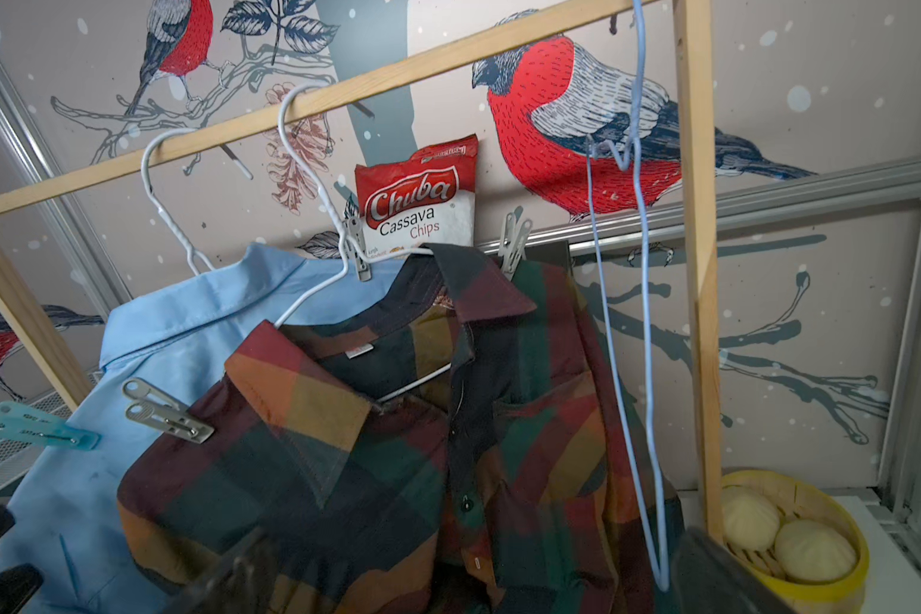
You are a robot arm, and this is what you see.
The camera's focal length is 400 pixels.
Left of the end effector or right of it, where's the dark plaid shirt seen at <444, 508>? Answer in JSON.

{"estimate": "left"}

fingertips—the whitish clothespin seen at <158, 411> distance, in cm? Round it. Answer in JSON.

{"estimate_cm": 24}

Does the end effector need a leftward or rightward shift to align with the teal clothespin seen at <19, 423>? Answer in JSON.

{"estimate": "left"}

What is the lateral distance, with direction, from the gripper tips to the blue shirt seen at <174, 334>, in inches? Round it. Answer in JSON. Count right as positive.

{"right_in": -9}

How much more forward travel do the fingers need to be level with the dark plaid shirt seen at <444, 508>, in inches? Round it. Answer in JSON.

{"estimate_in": 8}

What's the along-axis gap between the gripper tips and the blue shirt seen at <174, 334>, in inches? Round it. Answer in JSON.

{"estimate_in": 8}

